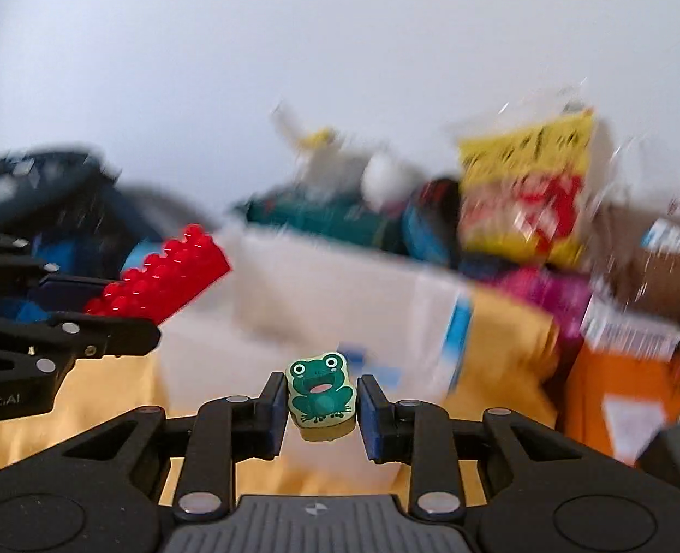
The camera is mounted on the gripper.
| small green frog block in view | true |
